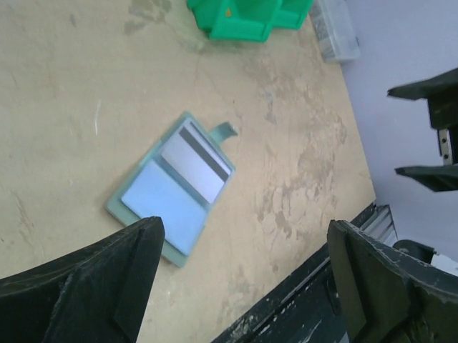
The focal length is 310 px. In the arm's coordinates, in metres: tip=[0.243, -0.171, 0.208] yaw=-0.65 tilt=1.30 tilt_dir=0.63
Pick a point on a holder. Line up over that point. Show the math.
Holder: pixel (183, 180)
Going straight down, the gripper lands at: (89, 248)
Gap right in the image ≈ 0.082 m
Gap up in the image ≈ 0.082 m
Image right, in the arm's axes = (cos(yaw), sin(yaw)) = (cos(-0.65), sin(-0.65)) = (0.796, -0.605)
Image up, in the arm's axes = (-sin(yaw), cos(yaw)) = (0.605, 0.796)
Move = gap right · image right + gap up · image up = 0.082 · (0.796, -0.605) + 0.082 · (0.605, 0.796) = (0.115, 0.016) m
New position = tip + move = (0.243, -0.171) + (0.115, 0.016) = (0.358, -0.155) m
Distance to move = √(0.115² + 0.016²) = 0.116 m
Lined up before the move (within 0.02 m)? 0.116 ≥ 0.02, so no
